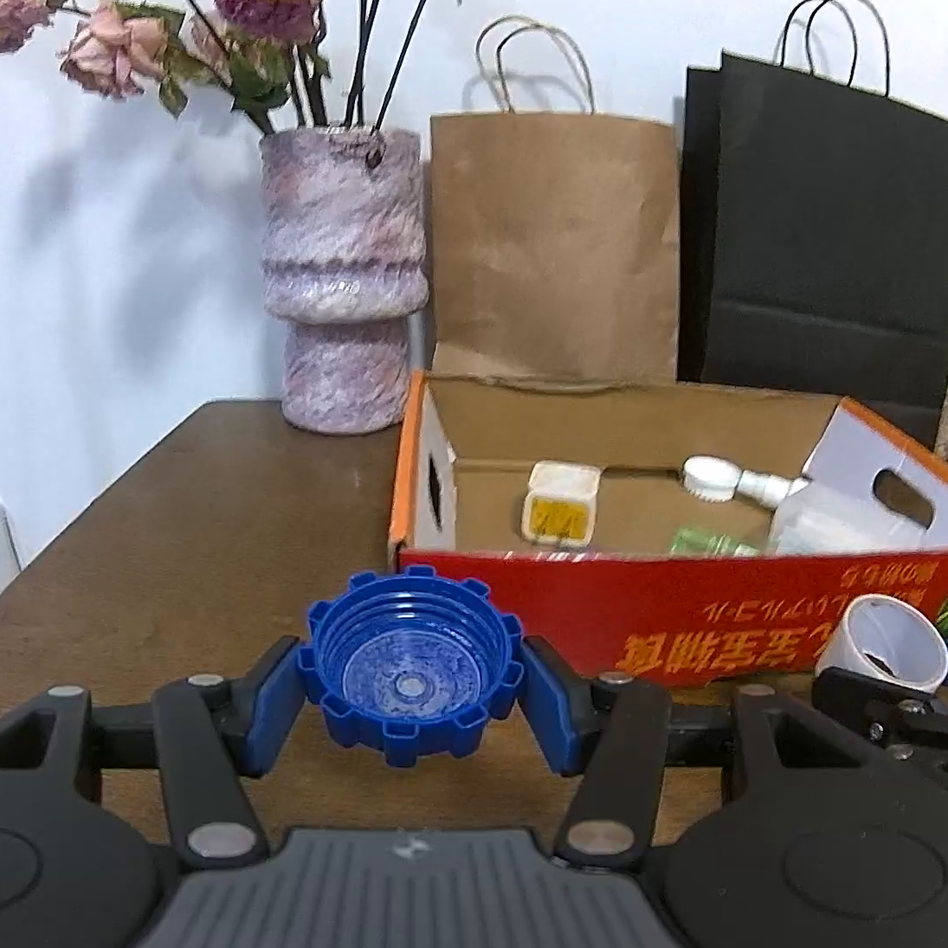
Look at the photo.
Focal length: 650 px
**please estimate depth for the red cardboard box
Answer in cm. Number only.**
23.4

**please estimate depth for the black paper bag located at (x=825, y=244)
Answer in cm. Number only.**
41.4

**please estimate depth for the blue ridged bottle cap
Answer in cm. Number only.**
15.5

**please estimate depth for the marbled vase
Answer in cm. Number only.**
46.2

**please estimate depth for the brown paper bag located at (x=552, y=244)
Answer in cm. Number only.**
49.3

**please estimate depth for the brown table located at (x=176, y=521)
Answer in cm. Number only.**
39.7

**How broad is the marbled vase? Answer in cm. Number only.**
12.8

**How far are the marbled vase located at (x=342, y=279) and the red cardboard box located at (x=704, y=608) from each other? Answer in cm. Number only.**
35.0

